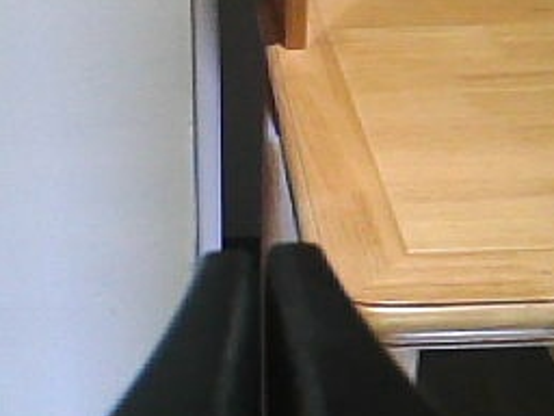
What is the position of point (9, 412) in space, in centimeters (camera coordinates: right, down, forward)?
(-21.7, 16.4, 90.3)

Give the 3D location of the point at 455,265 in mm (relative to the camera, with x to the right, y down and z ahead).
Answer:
(85, 27, 525)

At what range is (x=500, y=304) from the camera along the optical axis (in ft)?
1.649

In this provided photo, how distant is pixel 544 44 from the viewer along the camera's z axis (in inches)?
30.11

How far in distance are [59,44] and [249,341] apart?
669mm

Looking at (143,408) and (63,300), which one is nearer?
(143,408)

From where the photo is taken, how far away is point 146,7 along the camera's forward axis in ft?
2.390

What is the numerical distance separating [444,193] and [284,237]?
11.0 cm

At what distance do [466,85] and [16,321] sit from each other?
0.399 metres

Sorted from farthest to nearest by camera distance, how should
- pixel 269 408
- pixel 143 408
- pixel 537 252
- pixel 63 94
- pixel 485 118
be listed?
pixel 63 94, pixel 485 118, pixel 537 252, pixel 269 408, pixel 143 408

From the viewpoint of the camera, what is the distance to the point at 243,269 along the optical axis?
0.111m

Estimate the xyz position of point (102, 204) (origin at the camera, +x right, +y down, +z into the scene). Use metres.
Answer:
(-0.130, -0.002, 0.809)

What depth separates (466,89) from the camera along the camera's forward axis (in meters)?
0.697

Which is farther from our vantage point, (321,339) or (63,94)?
(63,94)

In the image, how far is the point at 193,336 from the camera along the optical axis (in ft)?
0.322

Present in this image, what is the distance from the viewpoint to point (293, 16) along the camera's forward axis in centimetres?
74.8

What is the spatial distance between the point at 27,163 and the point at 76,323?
14.7 cm

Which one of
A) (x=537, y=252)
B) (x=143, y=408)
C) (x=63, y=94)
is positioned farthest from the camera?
(x=63, y=94)

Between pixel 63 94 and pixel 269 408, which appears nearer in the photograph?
pixel 269 408

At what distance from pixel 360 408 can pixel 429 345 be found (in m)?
0.426

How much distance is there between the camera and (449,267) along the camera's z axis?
52.4 cm

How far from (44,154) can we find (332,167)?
26.9 centimetres

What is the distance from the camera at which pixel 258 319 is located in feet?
0.336
